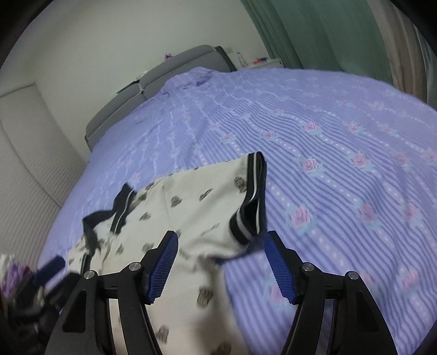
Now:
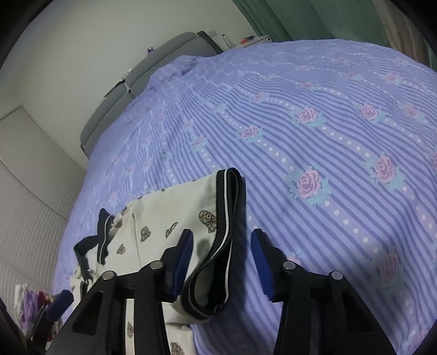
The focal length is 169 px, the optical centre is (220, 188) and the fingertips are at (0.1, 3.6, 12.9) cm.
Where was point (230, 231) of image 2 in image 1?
[258, 190]
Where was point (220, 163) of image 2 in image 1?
[247, 152]
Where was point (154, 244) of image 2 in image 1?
[185, 208]
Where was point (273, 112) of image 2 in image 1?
[286, 123]
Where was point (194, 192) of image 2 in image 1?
[227, 168]
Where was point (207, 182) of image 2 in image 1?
[240, 160]
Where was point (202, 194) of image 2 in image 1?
[236, 167]
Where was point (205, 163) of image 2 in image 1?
[235, 152]
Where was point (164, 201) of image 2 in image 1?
[197, 176]
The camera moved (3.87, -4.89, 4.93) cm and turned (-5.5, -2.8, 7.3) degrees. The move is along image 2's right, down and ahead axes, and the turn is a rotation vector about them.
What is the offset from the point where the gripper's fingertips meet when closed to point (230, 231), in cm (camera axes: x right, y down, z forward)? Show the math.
In image 1: (258, 190)
Lens distortion: small
With the camera's turn undone = (258, 190) rotated by (5.5, 2.8, -7.3) degrees = (266, 168)
Shift in y = 168 − 231 = -63 px
Pixels from centre = 168 − 188 = -20 px
Depth = (focal length × move down − pixels from centre × move ahead) / shift = (169 × (-4.89) − (-20) × 4.93) / (-63) = (-826.41 − (-98.6)) / (-63) = -727.81 / (-63) = 11.6 cm
Right of the camera = (x − centre x) × depth / focal length = (230 − 220) × 11.6 / 169 = 0.7 cm
Down from the camera = (y − centre y) × depth / focal length = (231 − 188) × 11.6 / 169 = 3.0 cm
From the fingertips = (right, down, depth) − fingertips = (0.7, 3.0, 11.6) − (0.1, 3.6, 12.9) = (0.6, -0.6, -1.3) cm
Would the fingertips close on that exact spot? yes
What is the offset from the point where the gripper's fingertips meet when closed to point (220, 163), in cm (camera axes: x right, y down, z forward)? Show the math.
In image 1: (247, 152)
Lens distortion: small
With the camera's turn undone = (247, 152) rotated by (5.5, 2.8, -7.3) degrees = (250, 130)
Shift in y = 130 − 163 = -33 px
Pixels from centre = 130 − 188 = -58 px
Depth = (focal length × move down − pixels from centre × move ahead) / shift = (169 × (-4.89) − (-58) × 4.93) / (-33) = (-826.41 − (-285.94)) / (-33) = -540.47 / (-33) = 16.4 cm
Right of the camera = (x − centre x) × depth / focal length = (220 − 220) × 16.4 / 169 = 0.0 cm
Down from the camera = (y − centre y) × depth / focal length = (163 − 188) × 16.4 / 169 = -2.4 cm
From the fingertips = (right, down, depth) − fingertips = (0.0, -2.4, 16.4) − (0.1, 3.6, 12.9) = (-0.1, -6.0, 3.5) cm
Would the fingertips close on that exact spot? no
